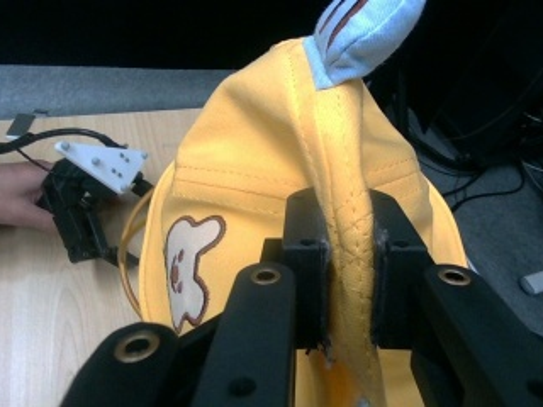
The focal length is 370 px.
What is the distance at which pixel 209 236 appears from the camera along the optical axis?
13.3cm

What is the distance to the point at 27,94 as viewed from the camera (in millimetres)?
1403

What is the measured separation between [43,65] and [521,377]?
1742 mm

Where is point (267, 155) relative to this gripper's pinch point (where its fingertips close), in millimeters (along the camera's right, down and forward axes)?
(-19, -22, 11)

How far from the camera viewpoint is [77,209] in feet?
1.27

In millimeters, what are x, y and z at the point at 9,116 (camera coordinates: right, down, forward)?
(-889, -298, 1325)

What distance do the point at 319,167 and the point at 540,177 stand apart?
2.08m

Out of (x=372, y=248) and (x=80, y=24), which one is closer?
(x=372, y=248)

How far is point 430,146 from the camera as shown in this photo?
1612 mm

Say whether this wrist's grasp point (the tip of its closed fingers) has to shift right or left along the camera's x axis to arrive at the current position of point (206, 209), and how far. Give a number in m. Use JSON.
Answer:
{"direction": "left", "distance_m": 0.042}

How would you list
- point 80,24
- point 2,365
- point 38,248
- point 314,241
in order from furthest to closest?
point 80,24, point 38,248, point 2,365, point 314,241

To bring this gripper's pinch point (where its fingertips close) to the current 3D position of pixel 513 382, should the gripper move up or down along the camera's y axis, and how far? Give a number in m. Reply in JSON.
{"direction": "down", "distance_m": 0.017}

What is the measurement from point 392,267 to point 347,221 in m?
0.02

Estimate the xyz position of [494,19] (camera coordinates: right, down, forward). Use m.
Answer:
(0.666, -0.551, 1.042)

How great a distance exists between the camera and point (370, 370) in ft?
0.29

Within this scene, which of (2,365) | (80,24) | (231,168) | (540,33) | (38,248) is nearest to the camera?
(231,168)

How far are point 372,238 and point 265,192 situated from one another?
4.8 cm

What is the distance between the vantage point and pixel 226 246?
0.13 meters

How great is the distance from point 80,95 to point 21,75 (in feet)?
0.74

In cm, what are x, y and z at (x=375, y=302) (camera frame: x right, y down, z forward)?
(2.3, 2.2, 8.1)

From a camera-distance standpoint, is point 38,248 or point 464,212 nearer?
point 38,248

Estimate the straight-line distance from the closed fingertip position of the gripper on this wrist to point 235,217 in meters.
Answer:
0.04

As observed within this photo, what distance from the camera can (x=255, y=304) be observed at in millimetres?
64

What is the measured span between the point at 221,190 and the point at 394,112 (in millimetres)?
1523

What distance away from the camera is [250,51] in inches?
62.95

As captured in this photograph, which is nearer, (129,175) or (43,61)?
(129,175)

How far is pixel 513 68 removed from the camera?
3.913 feet
